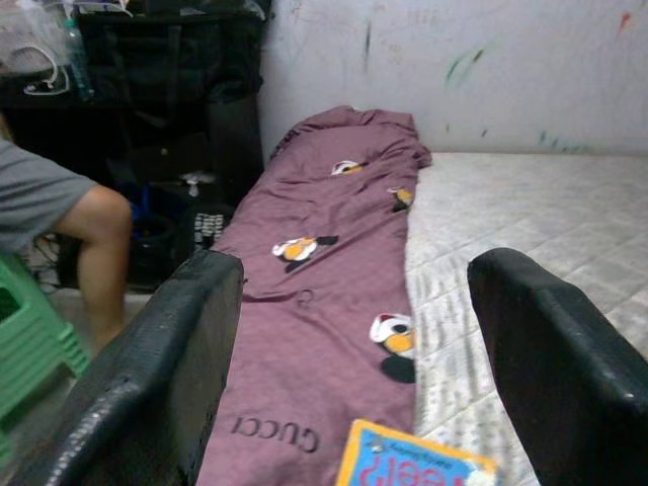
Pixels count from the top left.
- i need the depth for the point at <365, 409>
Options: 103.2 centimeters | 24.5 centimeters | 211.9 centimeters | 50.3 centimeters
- 50.3 centimeters
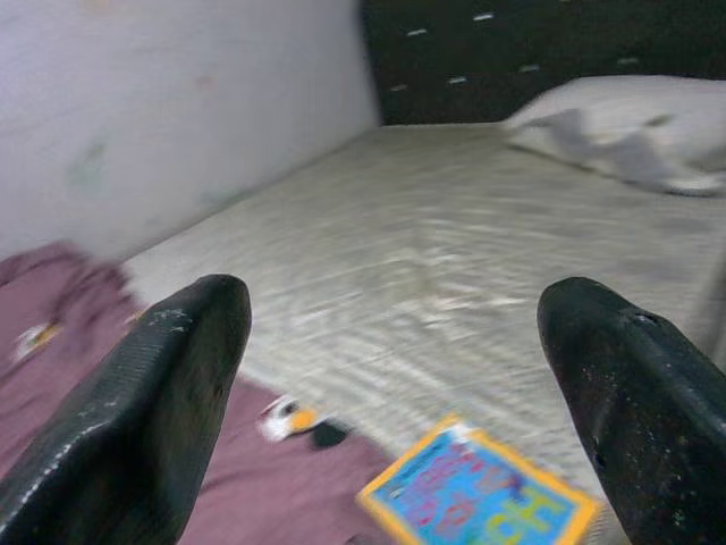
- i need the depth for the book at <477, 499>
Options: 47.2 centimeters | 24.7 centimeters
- 47.2 centimeters
